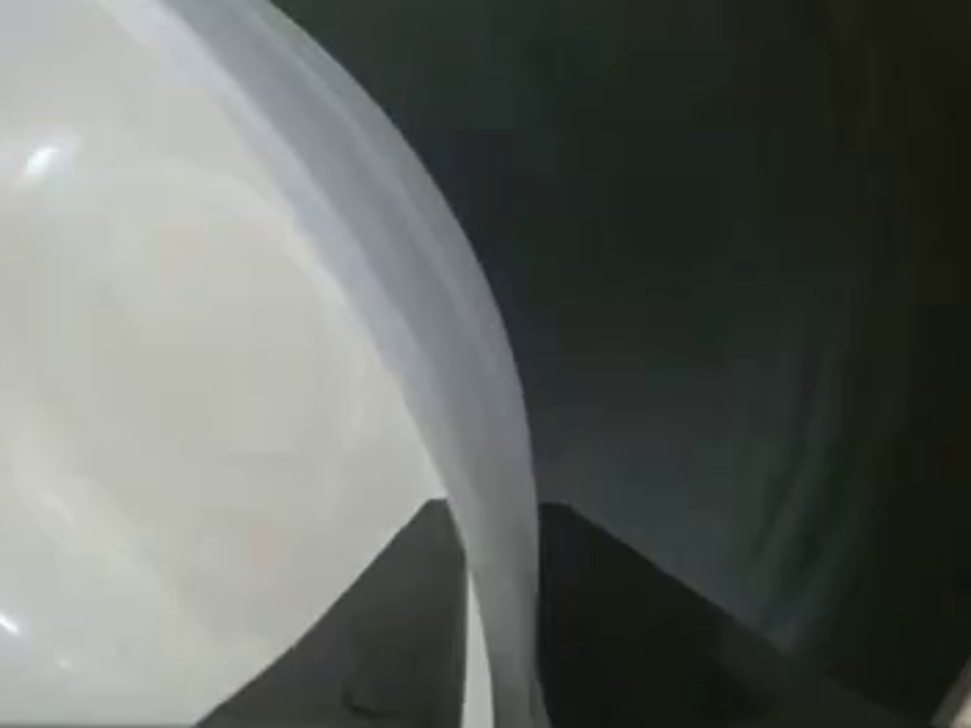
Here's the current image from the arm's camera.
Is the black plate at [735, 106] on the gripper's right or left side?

right

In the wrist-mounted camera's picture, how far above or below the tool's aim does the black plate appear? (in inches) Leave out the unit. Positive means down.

-2.0

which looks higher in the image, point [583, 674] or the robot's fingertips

the robot's fingertips

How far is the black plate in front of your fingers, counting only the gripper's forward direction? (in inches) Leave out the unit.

1.0

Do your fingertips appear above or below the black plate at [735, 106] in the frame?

below

